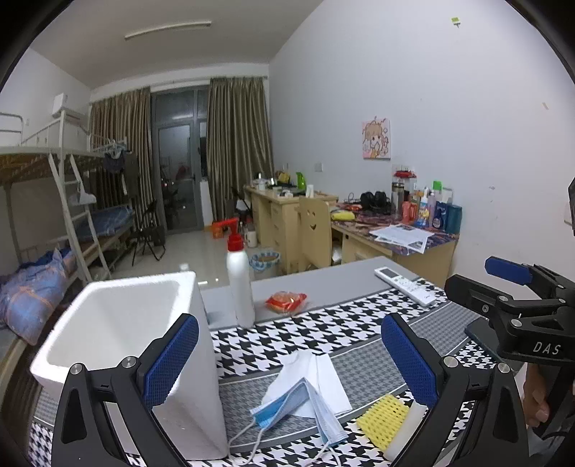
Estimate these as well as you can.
Tell me whether the red snack packet has to head closer to the camera or farther from the camera to reach the white foam box seen at (114, 318).
closer

If the red snack packet were picked up and set down at the white remote, which way would it have moved across the image: left or right?
right

Reply with right or left: which side of the white foam box seen at (114, 318) is the red snack packet on in the image?
right

Is the white foam box seen at (114, 318) at a smaller or larger distance from the camera than the white remote? Say closer or farther.
closer

